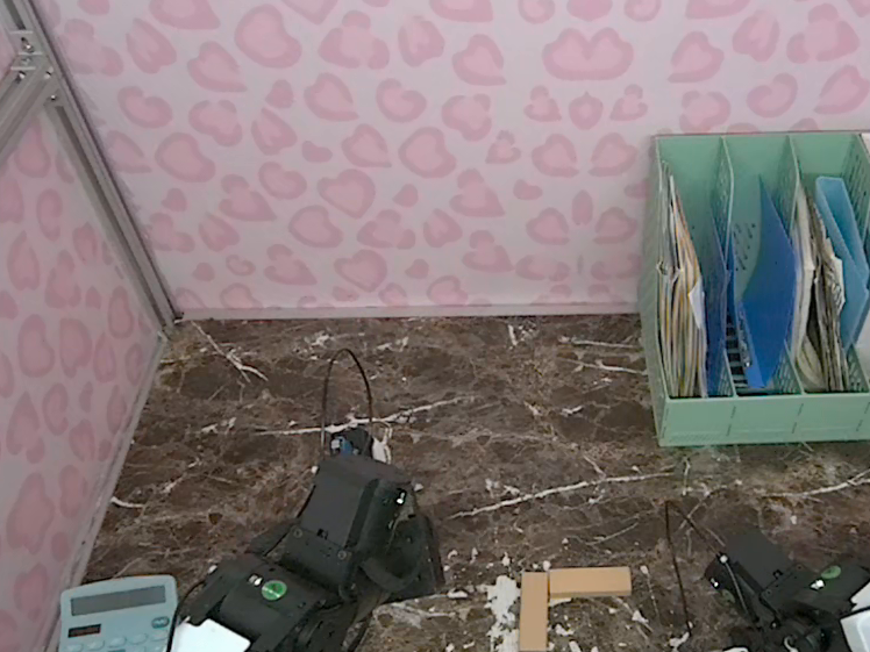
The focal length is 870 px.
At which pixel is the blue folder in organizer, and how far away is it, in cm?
(770, 364), 111.2 cm
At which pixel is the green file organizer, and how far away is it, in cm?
(788, 284), 98.7 cm
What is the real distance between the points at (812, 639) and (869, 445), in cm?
50.7
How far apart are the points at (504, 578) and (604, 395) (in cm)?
29.2
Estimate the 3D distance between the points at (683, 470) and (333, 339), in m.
0.51
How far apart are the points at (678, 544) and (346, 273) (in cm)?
59.7
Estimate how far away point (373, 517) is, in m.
0.61
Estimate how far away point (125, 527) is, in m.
1.02
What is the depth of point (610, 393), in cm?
114.7
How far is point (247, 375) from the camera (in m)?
1.17
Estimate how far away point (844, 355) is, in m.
1.05
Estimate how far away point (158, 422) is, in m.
1.12
